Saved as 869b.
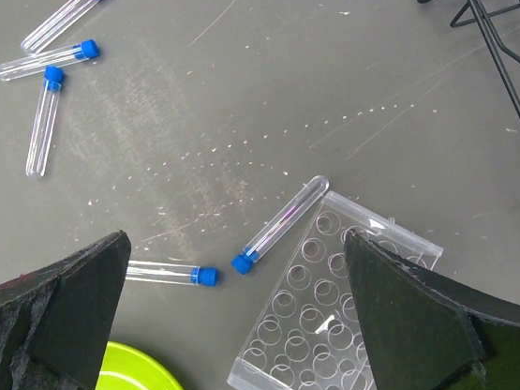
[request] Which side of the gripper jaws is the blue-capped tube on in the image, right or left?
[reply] Left.
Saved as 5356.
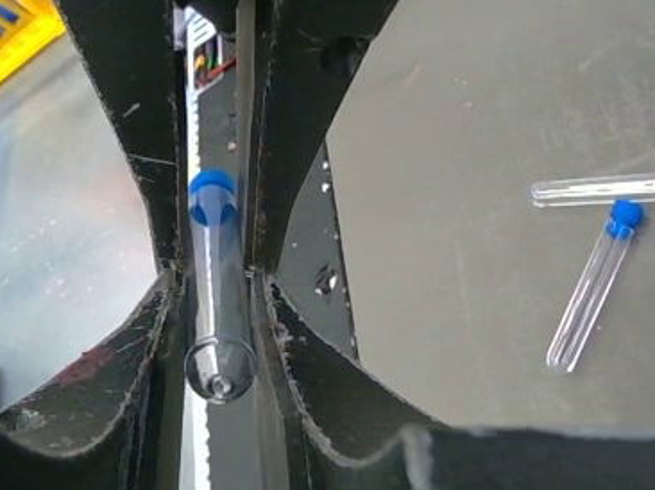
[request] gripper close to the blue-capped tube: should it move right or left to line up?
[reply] Right.
